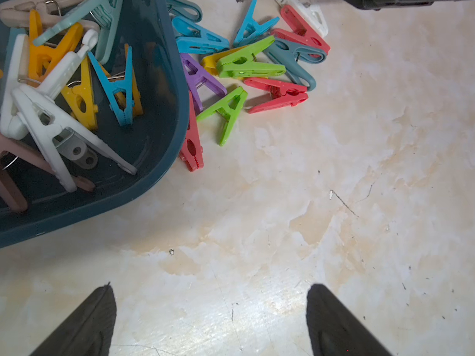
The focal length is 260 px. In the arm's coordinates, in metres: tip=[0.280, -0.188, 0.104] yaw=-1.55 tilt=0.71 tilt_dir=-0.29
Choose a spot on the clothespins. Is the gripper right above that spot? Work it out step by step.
Clothespins: at (50, 95)
Where the gripper would land: (172, 261)
Error right in the picture ~ -0.075 m
Error up in the picture ~ 0.093 m
Picture right, in the arm's axes = (cos(yaw), sin(yaw)) = (cos(-1.55), sin(-1.55)) = (0.021, -1.000)
Picture up, in the arm's axes = (-sin(yaw), cos(yaw)) = (1.000, 0.021)
Move = error right * picture right + error up * picture up = -0.075 * (0.021, -1.000) + 0.093 * (1.000, 0.021) = (0.091, 0.077) m
New position = tip + move = (0.280, -0.188) + (0.091, 0.077) = (0.371, -0.111) m
Length of the move = sqrt(0.091**2 + 0.077**2) = 0.119 m
Lined up (within 0.02 m)? 0.119 >= 0.02, so no
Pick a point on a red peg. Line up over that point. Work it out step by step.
Red peg: at (301, 33)
Where the gripper would land: (172, 261)
Error right in the picture ~ 0.111 m
Error up in the picture ~ 0.179 m
Picture right, in the arm's axes = (cos(yaw), sin(yaw)) = (cos(-1.55), sin(-1.55)) = (0.021, -1.000)
Picture up, in the arm's axes = (-sin(yaw), cos(yaw)) = (1.000, 0.021)
Move = error right * picture right + error up * picture up = 0.111 * (0.021, -1.000) + 0.179 * (1.000, 0.021) = (0.181, -0.107) m
New position = tip + move = (0.280, -0.188) + (0.181, -0.107) = (0.461, -0.295) m
Length of the move = sqrt(0.181**2 + (-0.107)**2) = 0.210 m
Lined up to begin with (within 0.02 m)? 0.210 >= 0.02, so no
